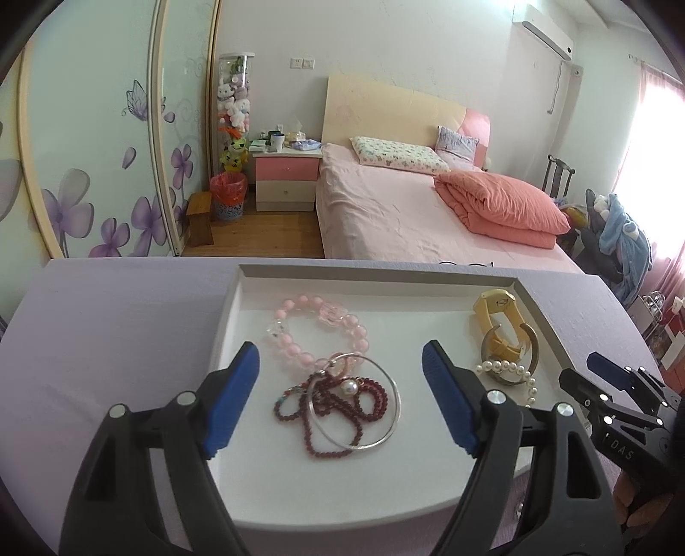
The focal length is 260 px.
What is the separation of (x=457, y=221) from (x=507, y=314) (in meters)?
1.058

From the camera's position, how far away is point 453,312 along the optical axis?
26.5 centimetres

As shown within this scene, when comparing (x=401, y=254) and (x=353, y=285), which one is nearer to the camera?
(x=353, y=285)

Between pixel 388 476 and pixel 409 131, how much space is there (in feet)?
7.227

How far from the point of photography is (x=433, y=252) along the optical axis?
3.036 ft

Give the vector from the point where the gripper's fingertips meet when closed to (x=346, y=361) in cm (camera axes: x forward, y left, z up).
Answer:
(6.6, -0.5, -2.9)

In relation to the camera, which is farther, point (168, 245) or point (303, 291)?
point (168, 245)

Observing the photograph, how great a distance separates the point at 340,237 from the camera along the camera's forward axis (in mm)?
1091

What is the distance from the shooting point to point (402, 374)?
0.669ft

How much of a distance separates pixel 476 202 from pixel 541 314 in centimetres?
101.6

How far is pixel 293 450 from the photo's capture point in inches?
5.77

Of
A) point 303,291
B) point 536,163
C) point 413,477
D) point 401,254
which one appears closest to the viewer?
point 413,477

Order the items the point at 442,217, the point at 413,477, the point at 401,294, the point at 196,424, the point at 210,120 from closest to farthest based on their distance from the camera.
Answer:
the point at 196,424
the point at 413,477
the point at 401,294
the point at 442,217
the point at 210,120

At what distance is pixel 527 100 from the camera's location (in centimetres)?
167.2

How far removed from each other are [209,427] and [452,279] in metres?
0.269

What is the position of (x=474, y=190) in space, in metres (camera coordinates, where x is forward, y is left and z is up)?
(1.093, -0.637, 0.425)

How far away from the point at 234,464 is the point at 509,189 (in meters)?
1.413

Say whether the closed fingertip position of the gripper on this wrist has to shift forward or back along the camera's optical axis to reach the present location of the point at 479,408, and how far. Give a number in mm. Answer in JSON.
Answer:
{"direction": "back", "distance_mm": 64}

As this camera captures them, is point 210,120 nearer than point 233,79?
No

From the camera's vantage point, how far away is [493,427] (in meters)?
0.057

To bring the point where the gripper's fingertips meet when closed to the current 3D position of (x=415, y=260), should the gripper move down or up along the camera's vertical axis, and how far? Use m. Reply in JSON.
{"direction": "up", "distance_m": 0.099}

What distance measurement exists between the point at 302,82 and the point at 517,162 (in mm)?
2279

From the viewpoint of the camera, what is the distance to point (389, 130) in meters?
1.802

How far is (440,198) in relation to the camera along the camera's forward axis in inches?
53.68

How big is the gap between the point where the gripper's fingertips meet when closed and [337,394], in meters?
0.069

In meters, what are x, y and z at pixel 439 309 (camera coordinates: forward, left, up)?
(0.266, -0.104, -0.032)

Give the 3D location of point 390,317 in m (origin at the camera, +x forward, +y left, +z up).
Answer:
(0.249, -0.047, -0.037)
